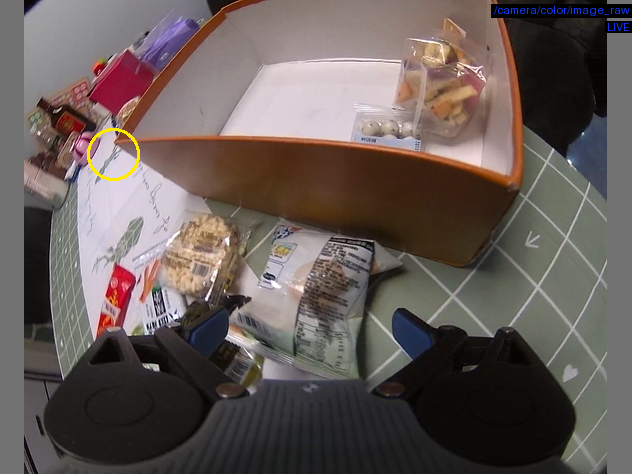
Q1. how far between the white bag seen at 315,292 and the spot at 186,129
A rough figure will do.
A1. Approx. 23 cm.

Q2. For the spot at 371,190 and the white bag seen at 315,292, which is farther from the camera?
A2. The white bag seen at 315,292.

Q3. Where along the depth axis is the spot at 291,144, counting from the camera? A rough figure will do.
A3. Approx. 10 cm.

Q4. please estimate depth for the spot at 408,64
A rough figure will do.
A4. Approx. 16 cm.

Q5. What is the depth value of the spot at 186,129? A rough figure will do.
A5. Approx. 26 cm.

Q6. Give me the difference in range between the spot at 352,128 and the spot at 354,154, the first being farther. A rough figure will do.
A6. Approx. 14 cm.

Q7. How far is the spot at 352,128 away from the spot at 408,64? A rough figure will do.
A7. Approx. 8 cm.

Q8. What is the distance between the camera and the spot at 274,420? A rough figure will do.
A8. Approx. 5 cm.

